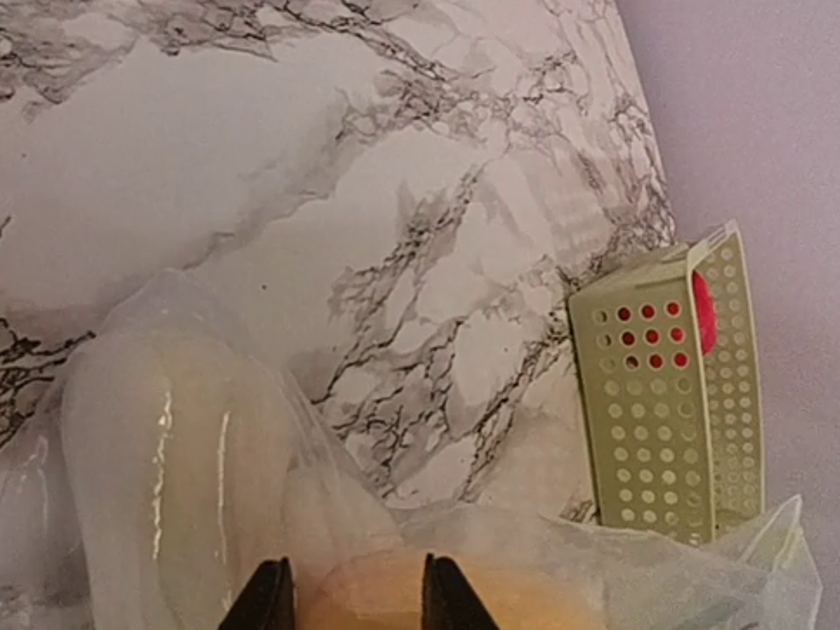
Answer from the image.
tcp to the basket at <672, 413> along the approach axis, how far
I'd say 17.9 centimetres.
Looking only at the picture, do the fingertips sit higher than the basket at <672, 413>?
No.
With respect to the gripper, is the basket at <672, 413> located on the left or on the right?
Right, I think.
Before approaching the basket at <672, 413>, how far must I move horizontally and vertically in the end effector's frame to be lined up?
The gripper should go 18.3 centimetres right and 10.6 centimetres down.
